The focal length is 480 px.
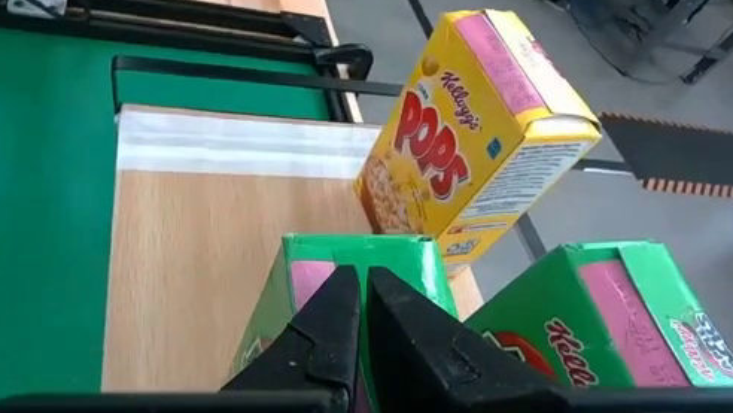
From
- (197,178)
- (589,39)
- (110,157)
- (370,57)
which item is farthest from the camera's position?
(589,39)

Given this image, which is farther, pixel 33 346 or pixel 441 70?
pixel 33 346

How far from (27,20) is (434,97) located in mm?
460

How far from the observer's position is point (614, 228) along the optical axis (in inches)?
76.65

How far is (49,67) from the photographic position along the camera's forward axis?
1.481ft

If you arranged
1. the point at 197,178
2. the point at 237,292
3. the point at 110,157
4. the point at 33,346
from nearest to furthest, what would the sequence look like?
the point at 237,292
the point at 197,178
the point at 33,346
the point at 110,157

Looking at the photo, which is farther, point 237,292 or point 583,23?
point 583,23

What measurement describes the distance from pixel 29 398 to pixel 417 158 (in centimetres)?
21.1

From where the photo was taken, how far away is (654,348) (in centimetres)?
13.2

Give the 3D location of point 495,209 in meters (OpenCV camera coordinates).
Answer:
(0.057, 0.001, 0.223)

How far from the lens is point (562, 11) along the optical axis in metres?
2.939

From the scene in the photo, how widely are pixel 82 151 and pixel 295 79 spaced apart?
242mm

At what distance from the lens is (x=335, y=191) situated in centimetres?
29.1

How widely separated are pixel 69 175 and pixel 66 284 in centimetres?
10.3

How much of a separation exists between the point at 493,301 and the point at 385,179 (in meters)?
0.108

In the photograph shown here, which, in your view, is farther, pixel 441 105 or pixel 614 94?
pixel 614 94

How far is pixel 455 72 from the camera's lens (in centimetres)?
21.1

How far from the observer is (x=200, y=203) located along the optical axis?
0.253 m

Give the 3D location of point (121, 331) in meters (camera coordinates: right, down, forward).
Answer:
(-0.106, 0.054, 0.202)

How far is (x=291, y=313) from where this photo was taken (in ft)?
0.352

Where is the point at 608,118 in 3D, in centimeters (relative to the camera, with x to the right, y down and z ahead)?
(114.2, -41.6, 240.3)

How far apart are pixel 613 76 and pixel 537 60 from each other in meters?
2.808

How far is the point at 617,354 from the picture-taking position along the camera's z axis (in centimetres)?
13.2
